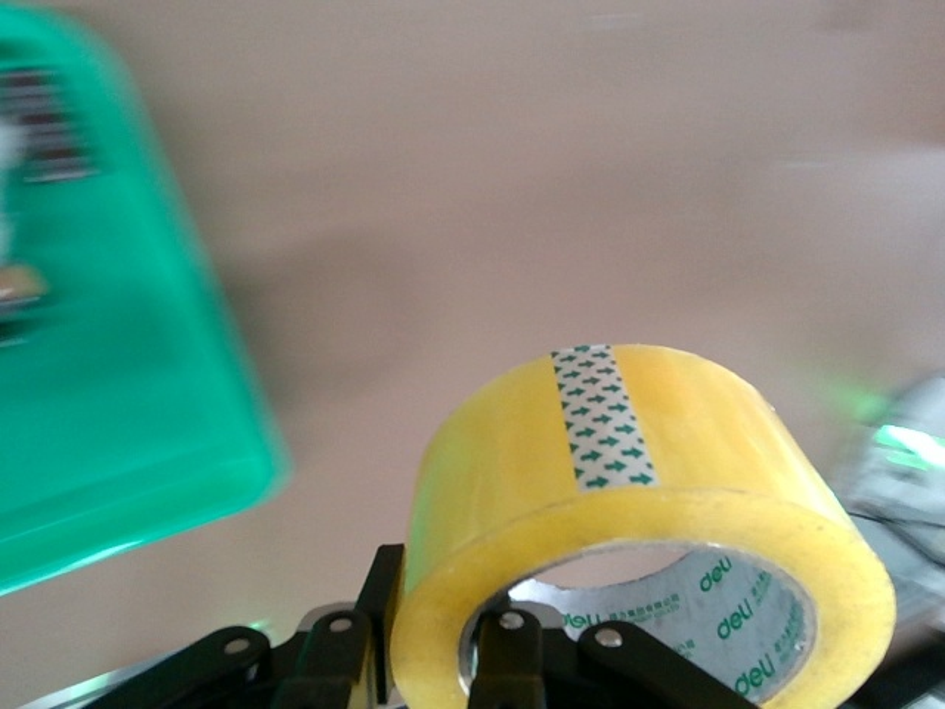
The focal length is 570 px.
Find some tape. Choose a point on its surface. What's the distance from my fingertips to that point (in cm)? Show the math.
Where the fingertips would meet: at (441, 577), depth ≈ 16.4 cm
Tape: at (625, 457), depth ≈ 10.4 cm
Ahead = object depth - fingertip depth = 10.4 - 16.4 = -6.0 cm
Right of the fingertips ≈ 3.7 cm
Down from the fingertips ≈ -4.5 cm
Straight-line distance = √(ahead² + right² + down²) = √((-6.0)² + 3.7² + (-4.5)²) = 8.4 cm
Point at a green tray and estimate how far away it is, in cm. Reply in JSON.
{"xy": [139, 436], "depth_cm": 40.6}
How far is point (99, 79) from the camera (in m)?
0.29
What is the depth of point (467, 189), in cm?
41.3
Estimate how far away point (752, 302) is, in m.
0.60
